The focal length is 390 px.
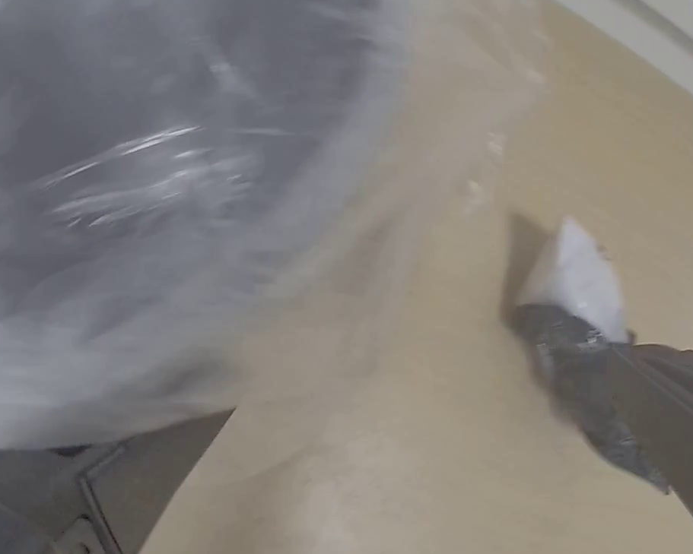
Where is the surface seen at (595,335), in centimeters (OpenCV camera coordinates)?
(17.7, 5.1, 25.8)

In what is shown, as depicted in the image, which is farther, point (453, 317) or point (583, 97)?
point (583, 97)

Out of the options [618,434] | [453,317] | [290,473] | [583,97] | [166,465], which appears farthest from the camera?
[583,97]

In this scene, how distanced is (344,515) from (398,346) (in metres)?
0.134

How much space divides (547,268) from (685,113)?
1.327 feet

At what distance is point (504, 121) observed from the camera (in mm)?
354

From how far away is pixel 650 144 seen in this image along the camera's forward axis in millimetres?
376

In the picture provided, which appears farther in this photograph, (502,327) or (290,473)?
(502,327)

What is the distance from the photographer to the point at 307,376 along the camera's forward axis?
0.297m

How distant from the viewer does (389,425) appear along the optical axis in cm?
30.2

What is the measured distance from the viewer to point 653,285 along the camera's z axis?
1.131 feet

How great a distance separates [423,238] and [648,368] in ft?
0.853

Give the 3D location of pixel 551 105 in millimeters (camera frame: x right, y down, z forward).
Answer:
(228, -184, 371)

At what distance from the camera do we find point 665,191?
367 mm

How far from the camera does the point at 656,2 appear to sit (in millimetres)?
310

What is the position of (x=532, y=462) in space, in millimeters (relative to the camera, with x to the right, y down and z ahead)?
(146, 162, 305)

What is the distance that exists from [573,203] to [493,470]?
0.854ft

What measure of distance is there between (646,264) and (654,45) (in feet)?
1.056

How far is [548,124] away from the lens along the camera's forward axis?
0.366 metres

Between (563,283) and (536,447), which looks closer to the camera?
(563,283)

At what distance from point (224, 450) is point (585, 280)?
0.935ft

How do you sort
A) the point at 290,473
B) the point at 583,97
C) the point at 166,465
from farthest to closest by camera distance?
the point at 583,97 → the point at 290,473 → the point at 166,465

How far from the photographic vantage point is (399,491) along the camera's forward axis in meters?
0.293
